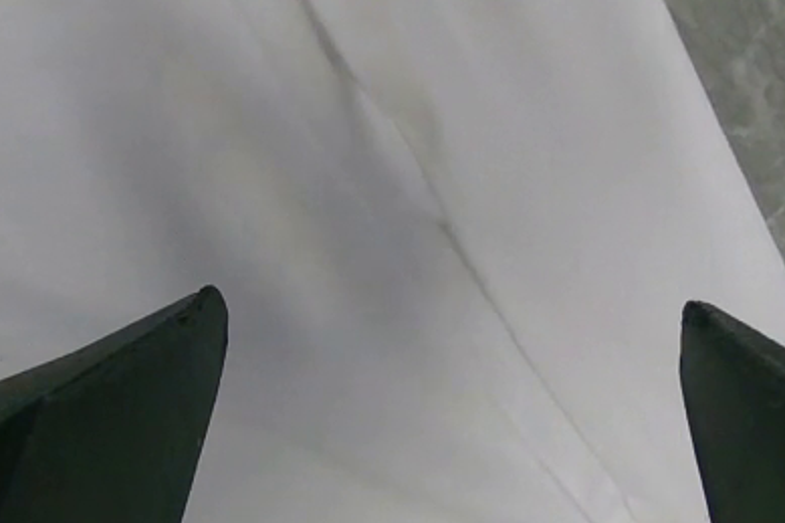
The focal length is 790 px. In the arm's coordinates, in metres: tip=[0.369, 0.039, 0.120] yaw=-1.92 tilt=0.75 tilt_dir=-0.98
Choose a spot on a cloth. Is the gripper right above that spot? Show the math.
Cloth: at (243, 136)
Going straight down, the gripper lands at: (296, 186)
Offset right in the picture ≈ -0.015 m
Offset up in the picture ≈ 0.017 m
Picture right, in the arm's axes = (cos(yaw), sin(yaw)) = (cos(-1.92), sin(-1.92)) = (-0.342, -0.940)
Picture up, in the arm's axes = (-sin(yaw), cos(yaw)) = (0.940, -0.342)
Move = offset right · picture right + offset up · picture up = -0.015 · (-0.342, -0.940) + 0.017 · (0.940, -0.342) = (0.021, 0.008) m
Target = tip + move = (0.369, 0.039) + (0.021, 0.008) = (0.390, 0.047) m
Distance to move = √(0.021² + 0.008²) = 0.022 m
Lined up (within 0.02 m)? 0.022 ≥ 0.02, so no
